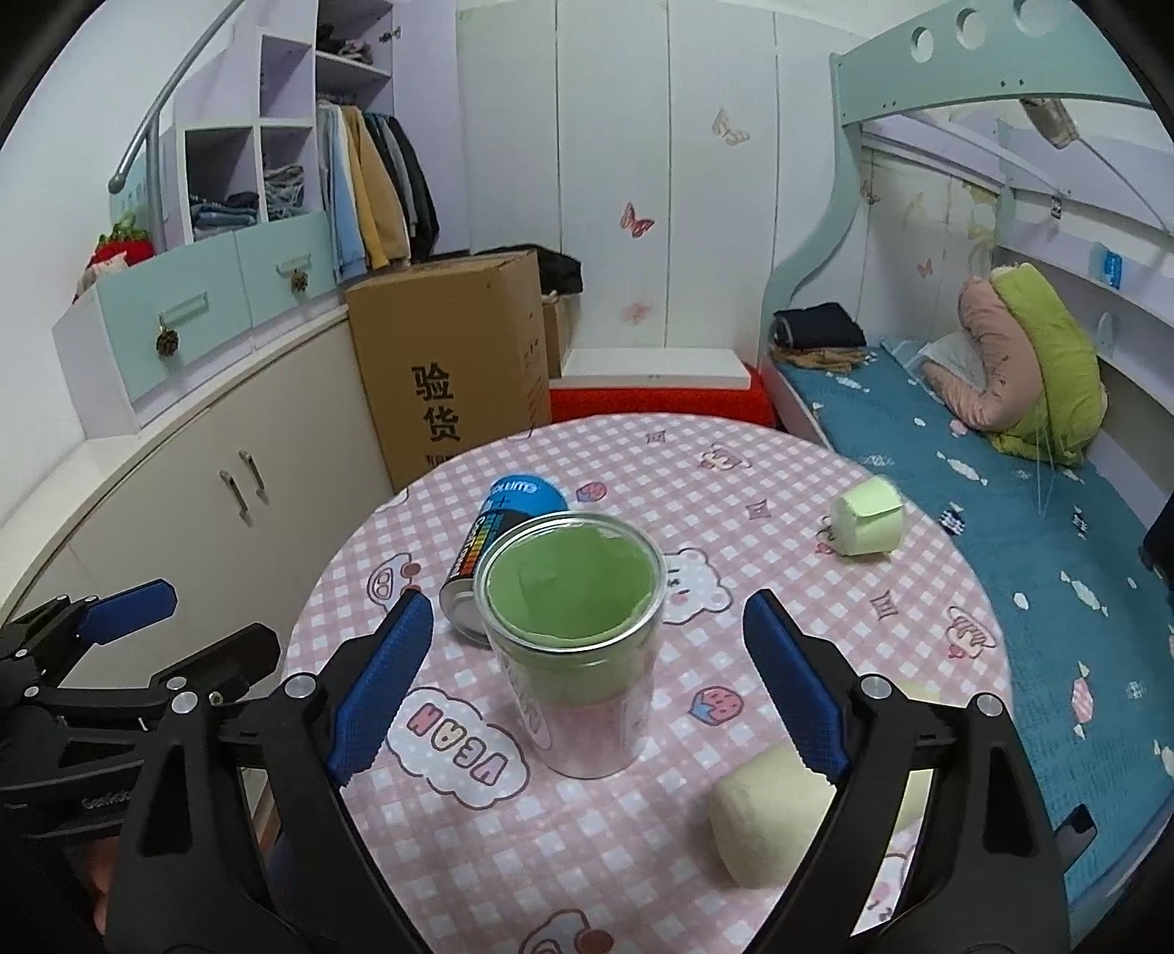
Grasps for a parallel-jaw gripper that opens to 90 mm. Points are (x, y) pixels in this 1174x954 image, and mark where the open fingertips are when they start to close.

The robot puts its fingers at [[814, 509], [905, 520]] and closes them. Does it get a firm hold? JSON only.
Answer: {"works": true}

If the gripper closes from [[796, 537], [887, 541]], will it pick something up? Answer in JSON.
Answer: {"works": false, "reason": "finger_hits_object"}

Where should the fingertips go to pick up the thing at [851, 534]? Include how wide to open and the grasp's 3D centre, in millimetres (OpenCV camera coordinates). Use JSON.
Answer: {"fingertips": [[822, 500], [912, 538]], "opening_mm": 87, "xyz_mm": [227, 38, 314]}

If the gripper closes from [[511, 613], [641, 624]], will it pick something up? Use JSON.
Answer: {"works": false, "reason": "too_narrow"}

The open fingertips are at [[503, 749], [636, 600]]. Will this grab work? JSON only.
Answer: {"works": false, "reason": "finger_hits_object"}

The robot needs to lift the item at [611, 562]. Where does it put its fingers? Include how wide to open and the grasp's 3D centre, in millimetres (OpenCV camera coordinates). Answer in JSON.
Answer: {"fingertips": [[464, 633], [685, 608]], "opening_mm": 90, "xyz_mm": [-5, 60, 172]}

